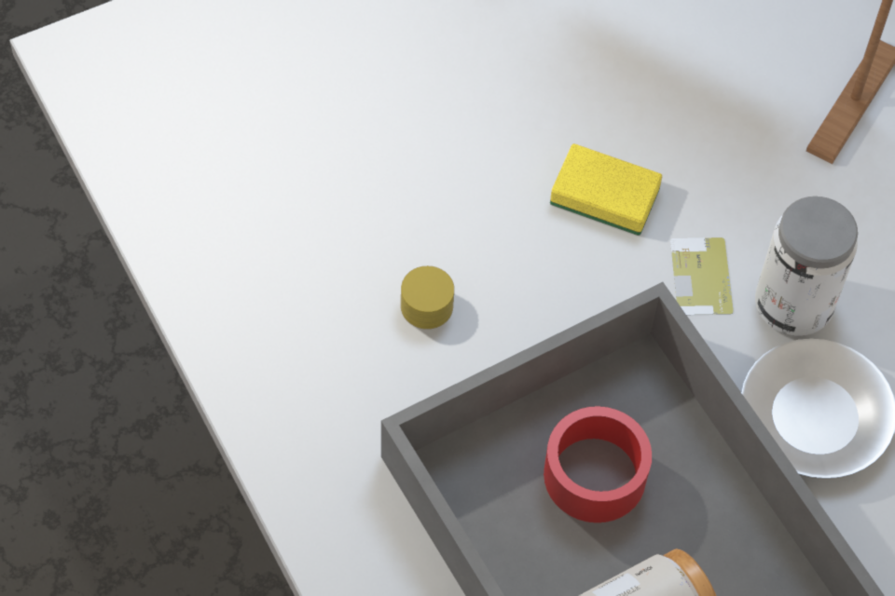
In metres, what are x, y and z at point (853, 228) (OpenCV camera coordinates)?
(0.371, -0.063, 2.032)

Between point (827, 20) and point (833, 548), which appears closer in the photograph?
point (833, 548)

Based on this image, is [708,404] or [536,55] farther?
[536,55]

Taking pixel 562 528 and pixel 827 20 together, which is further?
pixel 827 20

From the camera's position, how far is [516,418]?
2080mm

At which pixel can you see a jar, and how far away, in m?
[806, 265], 2.025 m

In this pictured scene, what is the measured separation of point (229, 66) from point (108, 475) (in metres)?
0.92

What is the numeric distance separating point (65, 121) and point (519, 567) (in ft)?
2.15

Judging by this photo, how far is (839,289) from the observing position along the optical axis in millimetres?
2076

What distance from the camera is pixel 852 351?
2.11 m

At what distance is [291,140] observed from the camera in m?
2.23

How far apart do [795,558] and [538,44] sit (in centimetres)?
61.3

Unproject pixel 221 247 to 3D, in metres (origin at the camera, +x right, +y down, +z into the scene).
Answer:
(-0.220, -0.049, 2.165)

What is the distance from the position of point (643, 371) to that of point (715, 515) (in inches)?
6.29

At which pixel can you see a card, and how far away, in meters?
[701,276], 2.165 meters

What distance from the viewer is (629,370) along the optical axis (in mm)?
2109

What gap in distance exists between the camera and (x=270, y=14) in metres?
2.31

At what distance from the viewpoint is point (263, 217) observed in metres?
2.18

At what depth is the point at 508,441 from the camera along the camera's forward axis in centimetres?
206.7
